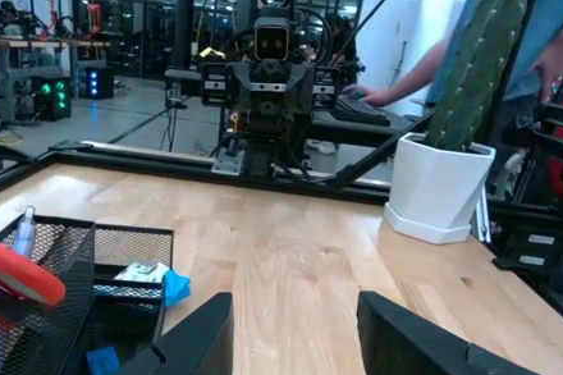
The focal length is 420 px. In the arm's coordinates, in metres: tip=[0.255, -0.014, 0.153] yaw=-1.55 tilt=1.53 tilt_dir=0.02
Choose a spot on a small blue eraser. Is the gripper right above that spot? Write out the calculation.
Small blue eraser: at (101, 357)
Going straight down, the gripper lands: below the picture
Error right in the picture ≈ -0.102 m
Error up in the picture ≈ 0.147 m
Picture right, in the arm's axes = (cos(yaw), sin(yaw)) = (cos(-1.55), sin(-1.55)) = (0.021, -1.000)
Picture up, in the arm's axes = (-sin(yaw), cos(yaw)) = (1.000, 0.021)
Move = error right × picture right + error up × picture up = -0.102 × (0.021, -1.000) + 0.147 × (1.000, 0.021) = (0.145, 0.105) m
Target = tip + move = (0.255, -0.014) + (0.145, 0.105) = (0.400, 0.091) m
Length of the move = √(0.145² + 0.105²) = 0.179 m
Lined up (within 0.02 m)? 0.179 ≥ 0.02, so no
